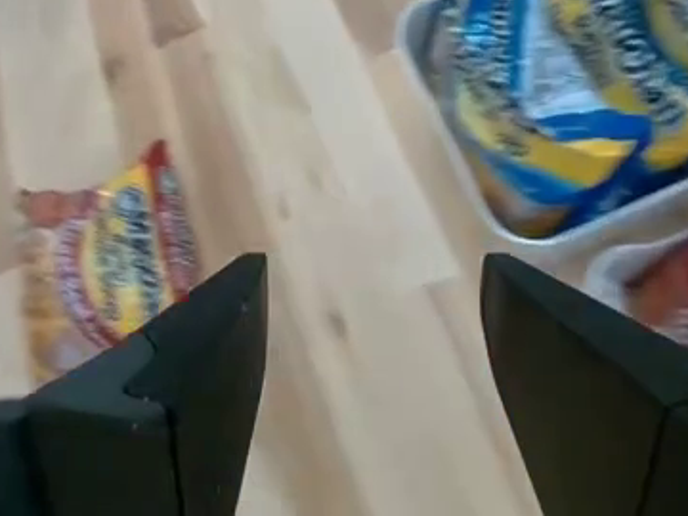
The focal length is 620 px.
[request] How far left or right should I steer the arm to line up with the packet at pixel (106, 247)?
[reply] 13.4 centimeters to the left
[request] How far ahead of the fingertips, along the gripper's axis, is the packet at pixel (106, 247)?
[reply] 22.3 centimeters
